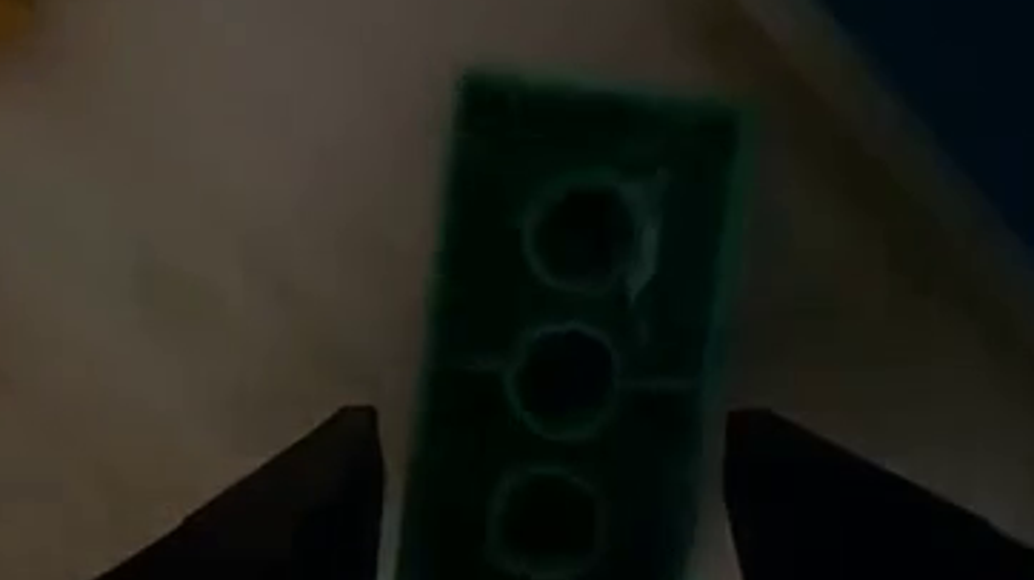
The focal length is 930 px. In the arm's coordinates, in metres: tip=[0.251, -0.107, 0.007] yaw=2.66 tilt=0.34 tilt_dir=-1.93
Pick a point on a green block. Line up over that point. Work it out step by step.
Green block: at (566, 372)
Going straight down, the gripper lands at: (565, 455)
Offset right in the picture: about 0.000 m
Offset up in the picture: about 0.010 m
Picture right, in the arm's axes = (cos(yaw), sin(yaw)) = (cos(2.66), sin(2.66)) = (-0.886, 0.463)
Picture up, in the arm's axes = (-sin(yaw), cos(yaw)) = (-0.463, -0.886)
Move = offset right * picture right + offset up * picture up = 0.000 * (-0.886, 0.463) + 0.010 * (-0.463, -0.886) = (-0.005, -0.009) m
Goal = tip + move = (0.251, -0.107) + (-0.005, -0.009) = (0.246, -0.116) m
Length of the move = sqrt((-0.005)^2 + (-0.009)^2) = 0.010 m
Already lined up (within 0.02 m)? 0.010 < 0.02, so yes
